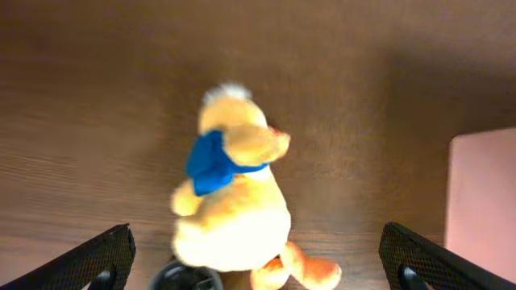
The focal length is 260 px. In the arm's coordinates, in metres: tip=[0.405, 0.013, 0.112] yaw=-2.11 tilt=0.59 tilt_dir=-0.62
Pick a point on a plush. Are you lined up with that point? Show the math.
Plush: at (228, 204)
Where the gripper would land: (251, 215)
Gap right in the image ≈ -0.013 m
Gap up in the image ≈ 0.006 m
Image right, in the arm's axes = (cos(yaw), sin(yaw)) = (cos(-2.11), sin(-2.11)) = (-0.513, -0.858)
Image up, in the arm's axes = (-sin(yaw), cos(yaw)) = (0.858, -0.513)
Move = gap right · image right + gap up · image up = -0.013 · (-0.513, -0.858) + 0.006 · (0.858, -0.513) = (0.012, 0.008) m
Target = tip + move = (0.405, 0.013) + (0.012, 0.008) = (0.417, 0.021) m
Length of the move = √(0.012² + 0.008²) = 0.014 m
Lined up (within 0.02 m)? 0.014 < 0.02, so yes
